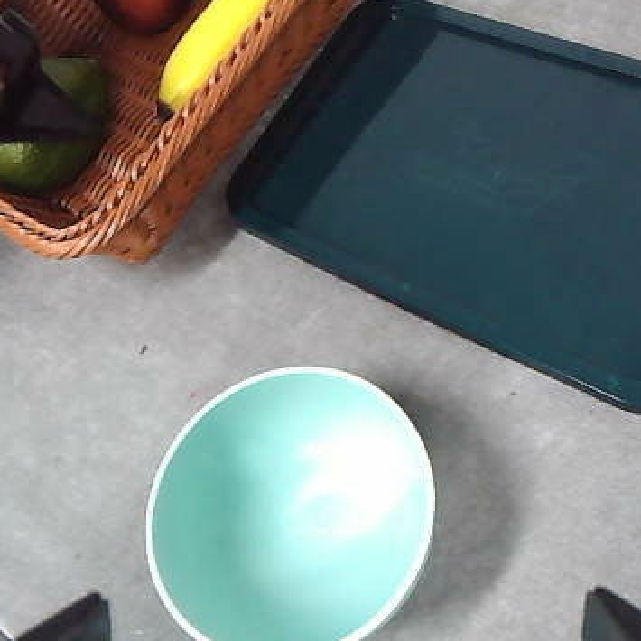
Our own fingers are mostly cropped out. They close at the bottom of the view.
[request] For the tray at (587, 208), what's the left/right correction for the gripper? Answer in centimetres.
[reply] 11.3 centimetres right
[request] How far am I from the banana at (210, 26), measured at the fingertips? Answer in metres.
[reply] 0.401 metres
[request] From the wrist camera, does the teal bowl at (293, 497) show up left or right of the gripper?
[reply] left
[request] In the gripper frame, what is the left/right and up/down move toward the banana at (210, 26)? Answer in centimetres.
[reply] 7.3 centimetres left, then 11.1 centimetres up
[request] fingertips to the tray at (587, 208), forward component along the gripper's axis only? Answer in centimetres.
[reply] 29.1 centimetres
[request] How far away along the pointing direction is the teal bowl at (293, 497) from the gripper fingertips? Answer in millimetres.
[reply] 236 millimetres
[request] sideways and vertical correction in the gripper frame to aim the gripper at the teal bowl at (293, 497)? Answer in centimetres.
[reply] 2.5 centimetres left, then 9.8 centimetres down
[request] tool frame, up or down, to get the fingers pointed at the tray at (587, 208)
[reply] up
